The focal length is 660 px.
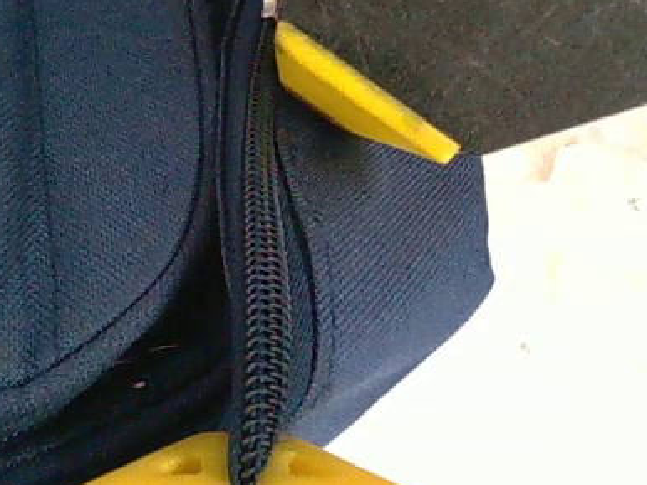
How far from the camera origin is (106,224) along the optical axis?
0.100m

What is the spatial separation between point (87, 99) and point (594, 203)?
20.0cm

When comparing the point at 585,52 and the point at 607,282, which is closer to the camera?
the point at 585,52

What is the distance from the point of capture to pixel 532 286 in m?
0.227

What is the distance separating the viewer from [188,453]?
0.082 meters

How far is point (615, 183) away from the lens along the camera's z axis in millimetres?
262

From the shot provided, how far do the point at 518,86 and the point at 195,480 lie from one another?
2.49 inches

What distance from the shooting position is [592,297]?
0.234 meters

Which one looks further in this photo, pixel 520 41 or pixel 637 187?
pixel 637 187

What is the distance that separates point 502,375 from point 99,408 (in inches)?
5.49

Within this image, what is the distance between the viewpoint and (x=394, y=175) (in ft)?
0.394

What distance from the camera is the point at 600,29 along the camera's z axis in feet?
0.254

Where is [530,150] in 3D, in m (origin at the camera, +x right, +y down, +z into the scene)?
(0.075, -0.034, 0.254)

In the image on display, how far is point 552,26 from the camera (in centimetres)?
7.9

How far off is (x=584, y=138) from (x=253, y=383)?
0.219m

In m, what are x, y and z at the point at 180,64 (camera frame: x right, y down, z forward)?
(-0.027, -0.033, 0.120)

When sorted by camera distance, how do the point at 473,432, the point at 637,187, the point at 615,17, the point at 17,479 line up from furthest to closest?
the point at 637,187 → the point at 473,432 → the point at 17,479 → the point at 615,17

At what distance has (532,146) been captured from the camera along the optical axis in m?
0.255

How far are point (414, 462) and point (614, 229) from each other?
4.78 inches

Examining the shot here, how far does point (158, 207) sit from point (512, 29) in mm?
58

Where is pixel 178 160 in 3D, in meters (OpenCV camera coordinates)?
(-0.025, -0.014, 0.111)

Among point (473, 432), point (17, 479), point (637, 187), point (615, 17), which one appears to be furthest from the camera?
point (637, 187)

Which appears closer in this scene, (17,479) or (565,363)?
(17,479)
